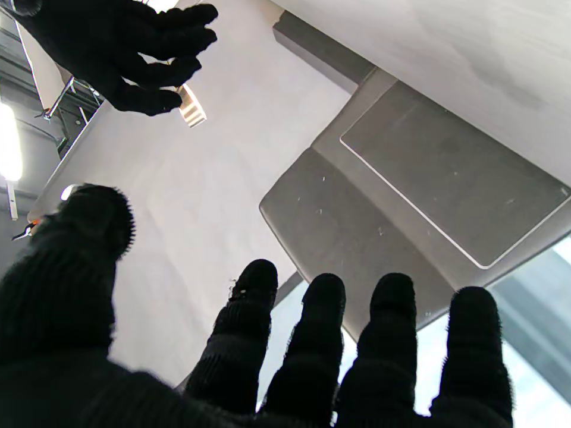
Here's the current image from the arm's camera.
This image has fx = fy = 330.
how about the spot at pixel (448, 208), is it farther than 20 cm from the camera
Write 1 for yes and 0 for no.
1
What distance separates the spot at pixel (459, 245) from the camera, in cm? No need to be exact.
~48 cm.
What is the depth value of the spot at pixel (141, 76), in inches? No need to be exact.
~11 in.
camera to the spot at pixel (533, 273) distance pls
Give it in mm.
~439 mm.
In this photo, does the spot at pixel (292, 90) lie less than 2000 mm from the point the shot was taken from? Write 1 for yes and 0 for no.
1
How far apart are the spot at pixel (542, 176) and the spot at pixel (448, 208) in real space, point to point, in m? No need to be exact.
~0.12 m.
